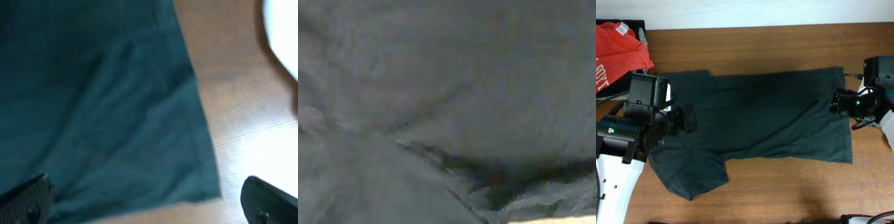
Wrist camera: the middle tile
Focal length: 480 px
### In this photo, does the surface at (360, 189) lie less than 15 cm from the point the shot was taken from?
No.

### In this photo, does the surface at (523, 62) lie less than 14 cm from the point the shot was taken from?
No.

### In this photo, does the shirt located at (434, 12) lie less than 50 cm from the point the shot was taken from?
Yes.

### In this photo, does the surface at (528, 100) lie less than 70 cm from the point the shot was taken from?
Yes.

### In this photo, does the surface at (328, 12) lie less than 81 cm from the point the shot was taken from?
Yes.

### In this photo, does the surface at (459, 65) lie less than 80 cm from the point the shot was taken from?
Yes.

